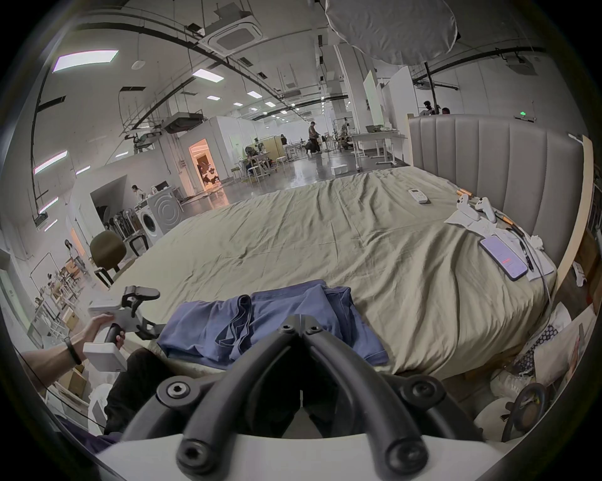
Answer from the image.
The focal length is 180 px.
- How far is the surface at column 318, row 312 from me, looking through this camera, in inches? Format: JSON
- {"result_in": 11.0}
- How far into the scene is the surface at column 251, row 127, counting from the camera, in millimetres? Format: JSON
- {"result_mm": 6802}
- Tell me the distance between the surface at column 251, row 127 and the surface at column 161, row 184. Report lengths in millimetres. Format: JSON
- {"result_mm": 4688}
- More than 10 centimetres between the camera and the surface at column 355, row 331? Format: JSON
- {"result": true}
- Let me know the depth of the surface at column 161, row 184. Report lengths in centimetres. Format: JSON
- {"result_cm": 580.2}
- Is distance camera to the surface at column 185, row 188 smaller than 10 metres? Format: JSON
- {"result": true}
